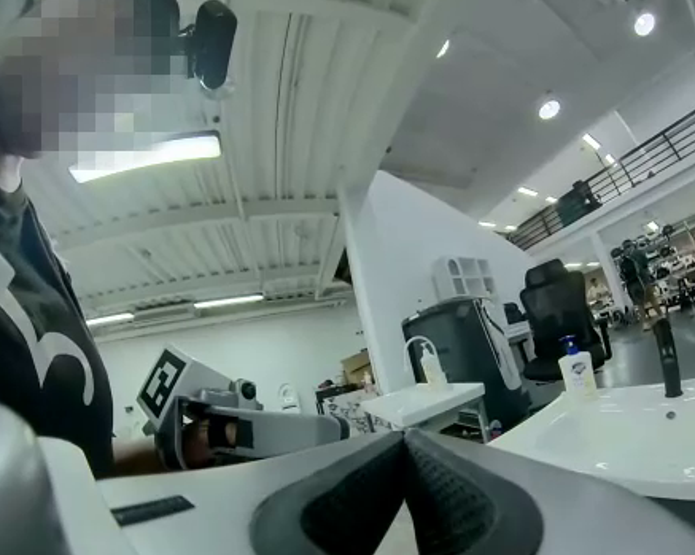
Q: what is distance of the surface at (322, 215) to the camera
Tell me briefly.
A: The depth is 2.79 m.
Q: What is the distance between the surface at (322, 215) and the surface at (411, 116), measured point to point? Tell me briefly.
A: Best guess: 3.68 m.
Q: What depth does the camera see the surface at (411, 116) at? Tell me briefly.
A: 4.66 m or so.
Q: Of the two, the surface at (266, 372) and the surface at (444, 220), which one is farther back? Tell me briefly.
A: That's the surface at (266, 372).
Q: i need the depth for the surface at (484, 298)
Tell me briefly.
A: Around 1.68 m.
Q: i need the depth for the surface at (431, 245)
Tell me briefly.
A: The camera is 3.44 m from the surface at (431, 245).
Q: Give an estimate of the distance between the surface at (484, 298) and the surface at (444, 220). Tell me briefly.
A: My estimate is 2.45 m.
